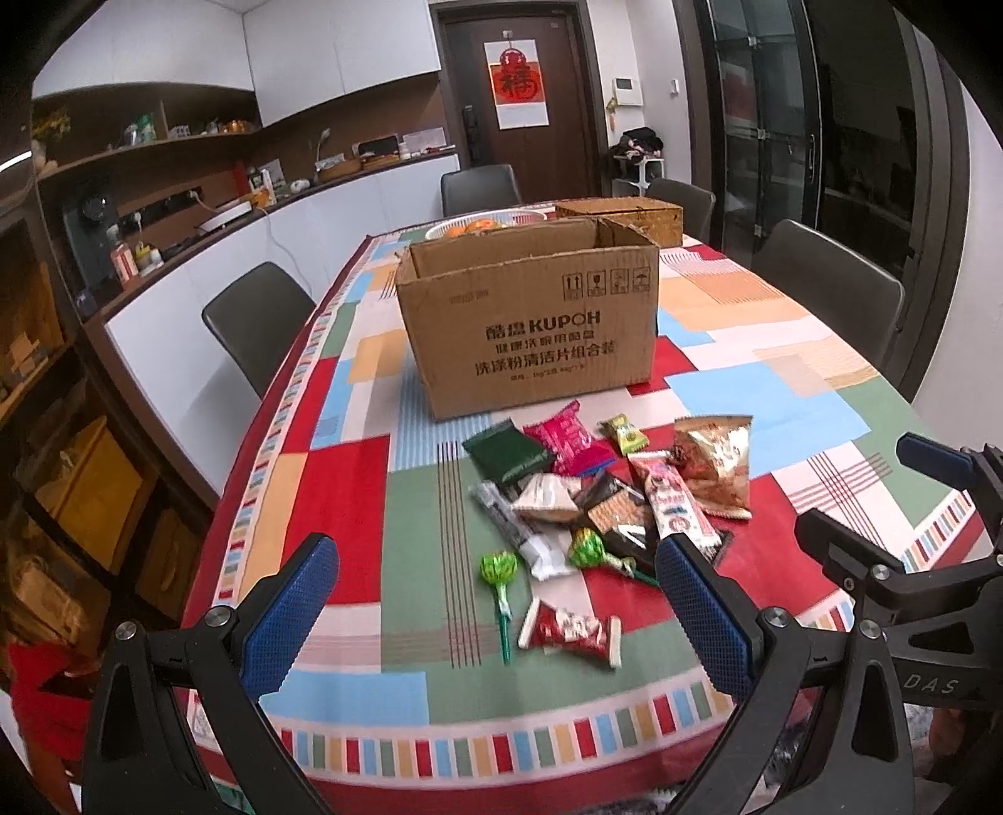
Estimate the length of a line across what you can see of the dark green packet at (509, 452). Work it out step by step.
Real size ≈ 5.5 cm
Endpoints: (478, 469), (535, 440)
Size in pixels = sqrt((535 - 478)^2 + (469 - 440)^2) = 64 px
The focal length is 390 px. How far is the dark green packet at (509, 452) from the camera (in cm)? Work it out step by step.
Depth = focal length * real size / size in pixels = 390 * 5.5 / 64 = 33.5 cm
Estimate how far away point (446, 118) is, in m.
1.73
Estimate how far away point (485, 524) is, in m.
0.30
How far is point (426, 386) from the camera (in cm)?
35.9
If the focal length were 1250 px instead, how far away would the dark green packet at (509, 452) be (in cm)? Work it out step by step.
Depth = focal length * real size / size in pixels = 1250 * 5.5 / 64 = 107.4 cm
